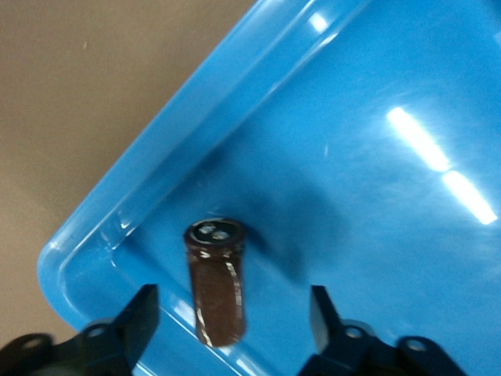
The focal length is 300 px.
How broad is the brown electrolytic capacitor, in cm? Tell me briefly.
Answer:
Close to 2.5 centimetres.
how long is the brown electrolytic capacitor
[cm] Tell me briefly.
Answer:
Best guess, 6.6 centimetres.
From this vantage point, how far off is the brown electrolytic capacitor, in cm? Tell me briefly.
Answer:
14.4 centimetres from the camera.
